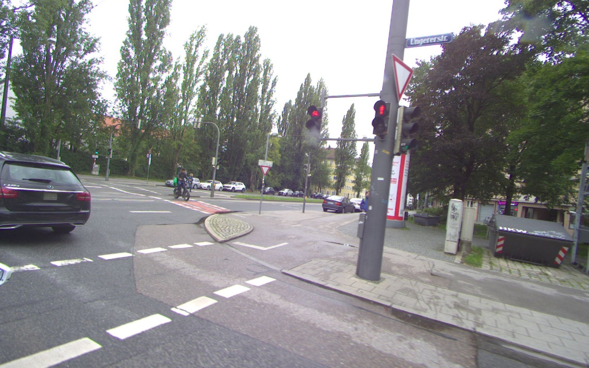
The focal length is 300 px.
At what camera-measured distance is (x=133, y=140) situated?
4085cm

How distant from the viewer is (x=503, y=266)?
8.42 m

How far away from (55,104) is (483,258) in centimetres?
4003

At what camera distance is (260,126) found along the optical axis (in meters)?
50.6

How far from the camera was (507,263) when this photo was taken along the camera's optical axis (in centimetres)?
880

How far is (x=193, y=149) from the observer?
5038 cm

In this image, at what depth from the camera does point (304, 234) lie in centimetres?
1016

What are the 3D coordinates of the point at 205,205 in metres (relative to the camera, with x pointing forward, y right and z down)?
(15.91, -4.78, 0.69)

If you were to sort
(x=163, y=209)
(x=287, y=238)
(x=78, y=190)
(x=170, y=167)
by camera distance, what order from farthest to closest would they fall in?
(x=170, y=167)
(x=163, y=209)
(x=287, y=238)
(x=78, y=190)

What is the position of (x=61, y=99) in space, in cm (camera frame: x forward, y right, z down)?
(3196, -2471, -942)

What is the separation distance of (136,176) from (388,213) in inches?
1714

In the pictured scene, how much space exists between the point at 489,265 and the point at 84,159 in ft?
140

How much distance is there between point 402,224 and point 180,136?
39925 mm

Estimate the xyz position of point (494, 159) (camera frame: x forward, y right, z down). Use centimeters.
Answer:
(1750, 1145, -185)

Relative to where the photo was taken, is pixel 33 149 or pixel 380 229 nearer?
pixel 380 229

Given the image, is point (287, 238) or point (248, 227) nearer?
point (287, 238)

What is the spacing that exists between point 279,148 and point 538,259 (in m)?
70.8

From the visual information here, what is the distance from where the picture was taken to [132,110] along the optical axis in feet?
124

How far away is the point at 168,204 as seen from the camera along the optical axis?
553 inches

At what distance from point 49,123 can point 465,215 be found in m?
38.3

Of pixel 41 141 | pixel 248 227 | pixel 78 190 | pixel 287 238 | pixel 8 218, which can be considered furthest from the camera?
pixel 41 141

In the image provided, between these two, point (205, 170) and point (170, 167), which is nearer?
point (170, 167)

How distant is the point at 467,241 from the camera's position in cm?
979
